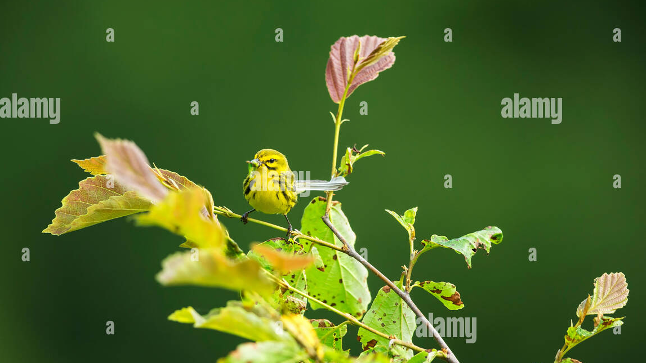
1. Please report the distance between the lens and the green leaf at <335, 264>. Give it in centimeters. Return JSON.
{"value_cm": 64.5}
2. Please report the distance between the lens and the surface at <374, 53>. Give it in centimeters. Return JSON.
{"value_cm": 54.7}
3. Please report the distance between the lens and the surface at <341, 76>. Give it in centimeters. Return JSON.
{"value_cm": 55.0}
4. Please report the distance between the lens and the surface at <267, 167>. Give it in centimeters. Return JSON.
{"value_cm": 84.5}
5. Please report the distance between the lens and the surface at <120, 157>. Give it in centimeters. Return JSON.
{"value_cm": 40.0}
